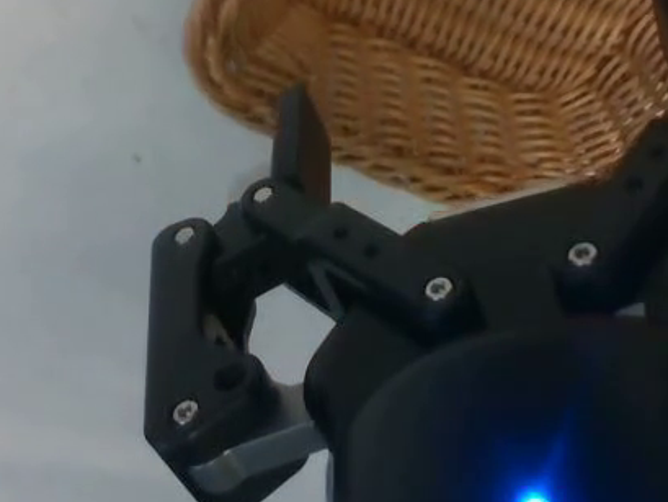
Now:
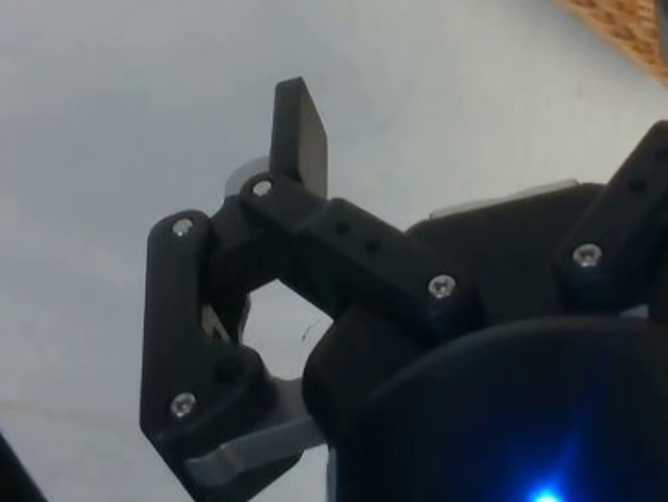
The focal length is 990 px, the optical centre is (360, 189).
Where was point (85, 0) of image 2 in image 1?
out of view
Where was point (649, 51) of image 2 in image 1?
[443, 189]
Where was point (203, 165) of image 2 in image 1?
[77, 343]
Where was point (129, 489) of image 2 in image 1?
out of view
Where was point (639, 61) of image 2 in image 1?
[437, 200]
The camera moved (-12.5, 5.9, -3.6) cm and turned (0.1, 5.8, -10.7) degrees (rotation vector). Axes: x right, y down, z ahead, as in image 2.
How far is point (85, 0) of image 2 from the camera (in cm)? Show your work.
Match in image 1: out of view, so can't triangulate
Depth by eye ≈ 46.8 cm
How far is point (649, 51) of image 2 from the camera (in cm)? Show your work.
Match in image 1: (443, 189)
Lens distortion: small
Without the rotation = (443, 189) rotated by (-0.1, -5.8, 10.7) degrees = (342, 197)
Disparity in x = 342 - 649 = -307 px
Pixels from centre = 342 - 360 = -18 px
Depth = (focal length × move right - pixels from centre × move ahead) / disparity = (990 × (-12.5) - (-18) × (-3.6)) / (-307) = (-12375 - 64.8) / (-307) = -12439.8 / (-307) = 40.5 cm
